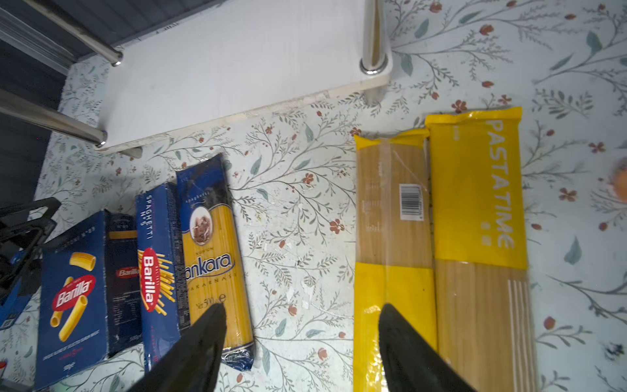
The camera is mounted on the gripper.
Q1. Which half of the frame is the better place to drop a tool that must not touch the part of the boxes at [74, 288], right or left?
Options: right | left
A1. right

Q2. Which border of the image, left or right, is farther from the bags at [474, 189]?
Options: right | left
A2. left

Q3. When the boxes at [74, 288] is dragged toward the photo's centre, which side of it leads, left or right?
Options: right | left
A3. right

